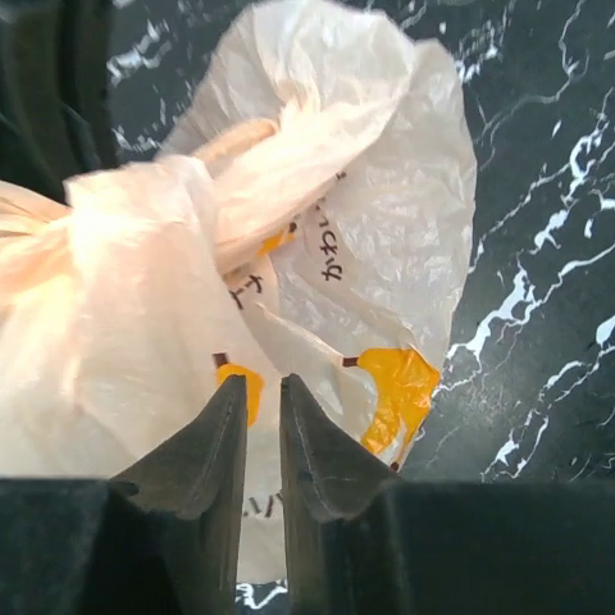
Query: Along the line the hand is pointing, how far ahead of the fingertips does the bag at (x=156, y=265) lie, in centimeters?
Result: 3.0 cm
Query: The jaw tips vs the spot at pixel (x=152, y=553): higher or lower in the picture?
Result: Higher
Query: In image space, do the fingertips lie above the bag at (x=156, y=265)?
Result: No
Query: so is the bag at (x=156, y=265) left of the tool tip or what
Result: Yes
